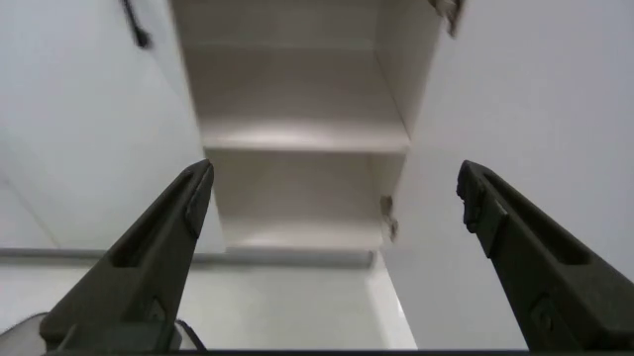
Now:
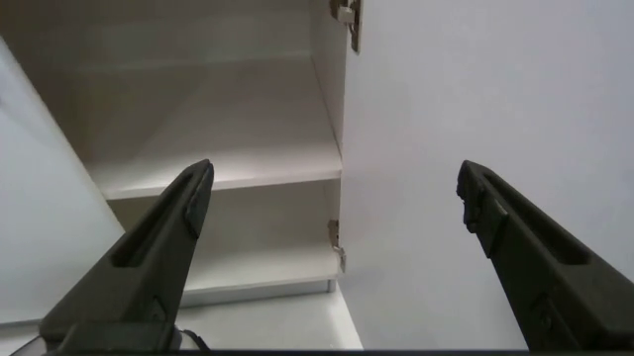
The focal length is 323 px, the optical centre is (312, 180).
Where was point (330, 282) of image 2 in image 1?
[372, 254]
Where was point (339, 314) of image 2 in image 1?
[379, 285]
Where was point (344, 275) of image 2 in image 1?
[391, 247]
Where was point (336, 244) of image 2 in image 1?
[389, 217]
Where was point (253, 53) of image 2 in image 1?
[320, 41]
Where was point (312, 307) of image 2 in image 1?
[352, 277]
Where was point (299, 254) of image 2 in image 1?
[347, 226]
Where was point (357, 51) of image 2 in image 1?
[453, 36]
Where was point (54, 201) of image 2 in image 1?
[163, 143]
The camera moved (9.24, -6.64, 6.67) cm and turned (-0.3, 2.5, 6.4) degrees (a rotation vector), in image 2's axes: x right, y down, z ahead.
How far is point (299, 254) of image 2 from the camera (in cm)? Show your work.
In image 1: (347, 226)
Lens distortion: small
Without the rotation = (347, 226) rotated by (0.3, -2.5, -6.4) degrees = (338, 221)
Disparity in x = 338 − 299 = 39 px
Pixels from centre = 338 − 312 = 26 px
Depth = (focal length × move right − pixels from centre × move ahead) ÷ disparity = (323 × 9.24 − 26 × 6.67) ÷ 39 = (2984.52 − 173.42) ÷ 39 = 2811.1 ÷ 39 = 72.1 cm
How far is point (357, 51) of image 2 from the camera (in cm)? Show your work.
In image 1: (453, 36)
Lens distortion: small
Without the rotation = (453, 36) rotated by (0.3, -2.5, -6.4) degrees = (420, 23)
Disparity in x = 420 − 357 = 63 px
Pixels from centre = 420 − 312 = 108 px
Depth = (focal length × move right − pixels from centre × move ahead) ÷ disparity = (323 × 9.24 − 108 × 6.67) ÷ 63 = (2984.52 − 720.36) ÷ 63 = 2264.16 ÷ 63 = 35.9 cm
